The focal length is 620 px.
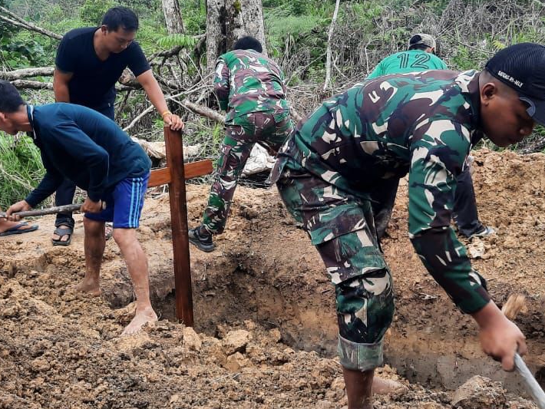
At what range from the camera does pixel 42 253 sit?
4.30m

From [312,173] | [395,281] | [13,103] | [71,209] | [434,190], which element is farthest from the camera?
[395,281]

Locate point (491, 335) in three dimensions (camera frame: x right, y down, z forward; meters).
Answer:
(0.65, 0.39, 1.87)

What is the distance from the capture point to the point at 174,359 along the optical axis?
3044mm

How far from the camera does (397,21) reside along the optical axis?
942 centimetres

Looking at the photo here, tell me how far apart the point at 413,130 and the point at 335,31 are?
24.5 feet

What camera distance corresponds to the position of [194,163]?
4.12 metres

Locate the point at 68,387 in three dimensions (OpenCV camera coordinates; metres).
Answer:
(-0.85, 0.76, 2.63)

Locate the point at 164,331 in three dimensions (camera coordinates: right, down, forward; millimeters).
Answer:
(-575, 674, 3359)

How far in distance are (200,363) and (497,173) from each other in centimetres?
301

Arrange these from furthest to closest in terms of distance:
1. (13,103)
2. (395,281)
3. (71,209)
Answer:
(395,281), (71,209), (13,103)

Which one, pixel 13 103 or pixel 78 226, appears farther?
pixel 78 226

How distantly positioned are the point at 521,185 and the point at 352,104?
315 cm

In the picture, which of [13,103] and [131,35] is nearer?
[13,103]

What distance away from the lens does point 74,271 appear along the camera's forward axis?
416cm

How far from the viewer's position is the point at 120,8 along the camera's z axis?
409cm

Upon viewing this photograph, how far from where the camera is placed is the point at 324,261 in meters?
2.34

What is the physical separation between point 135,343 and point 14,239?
2017mm

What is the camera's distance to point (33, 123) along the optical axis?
10.3 ft

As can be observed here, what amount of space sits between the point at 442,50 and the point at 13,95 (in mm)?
6443

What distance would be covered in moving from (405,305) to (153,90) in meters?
2.25

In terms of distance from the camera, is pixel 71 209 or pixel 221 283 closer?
pixel 71 209

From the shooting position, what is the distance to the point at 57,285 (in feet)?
12.9
